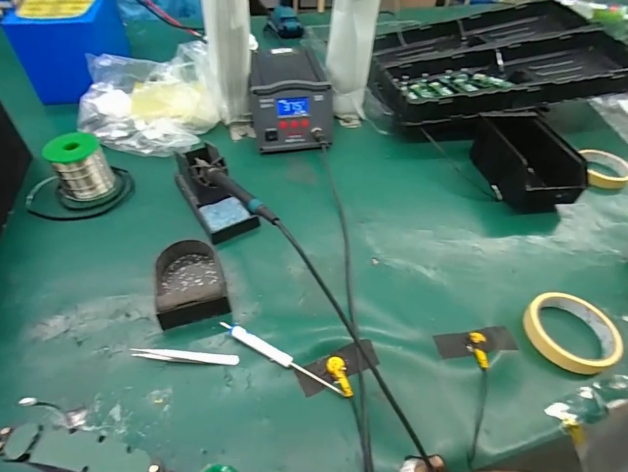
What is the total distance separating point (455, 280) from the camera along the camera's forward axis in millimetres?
458

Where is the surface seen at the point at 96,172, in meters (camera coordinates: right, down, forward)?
(-0.309, -0.090, 0.532)

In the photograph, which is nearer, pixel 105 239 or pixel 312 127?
pixel 105 239

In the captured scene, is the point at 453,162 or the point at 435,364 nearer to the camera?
the point at 435,364

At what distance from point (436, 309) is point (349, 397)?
143 mm

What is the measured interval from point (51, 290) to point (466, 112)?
0.66 m

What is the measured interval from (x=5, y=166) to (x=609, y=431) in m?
0.98

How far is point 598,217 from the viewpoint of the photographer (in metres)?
0.57

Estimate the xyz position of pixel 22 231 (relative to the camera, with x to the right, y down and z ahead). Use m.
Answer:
(-0.380, -0.006, 0.486)

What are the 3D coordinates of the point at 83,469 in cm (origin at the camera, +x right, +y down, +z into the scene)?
(-15.3, 15.4, 24.8)

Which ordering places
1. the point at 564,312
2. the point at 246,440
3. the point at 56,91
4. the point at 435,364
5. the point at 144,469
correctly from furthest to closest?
1. the point at 56,91
2. the point at 564,312
3. the point at 435,364
4. the point at 246,440
5. the point at 144,469

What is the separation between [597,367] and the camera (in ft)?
1.23

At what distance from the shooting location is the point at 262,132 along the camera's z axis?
60.7cm

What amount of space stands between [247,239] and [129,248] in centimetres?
14.8

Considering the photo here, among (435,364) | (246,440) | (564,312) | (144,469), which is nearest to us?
(144,469)

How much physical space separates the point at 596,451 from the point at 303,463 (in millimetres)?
567

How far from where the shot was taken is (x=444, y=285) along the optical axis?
448mm

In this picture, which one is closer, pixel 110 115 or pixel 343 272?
pixel 343 272

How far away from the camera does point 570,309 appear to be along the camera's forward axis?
1.438ft

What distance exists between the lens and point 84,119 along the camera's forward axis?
60.9cm

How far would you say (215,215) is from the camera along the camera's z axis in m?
0.51

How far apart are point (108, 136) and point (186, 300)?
14.94 inches

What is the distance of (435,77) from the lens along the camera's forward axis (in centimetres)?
73.2
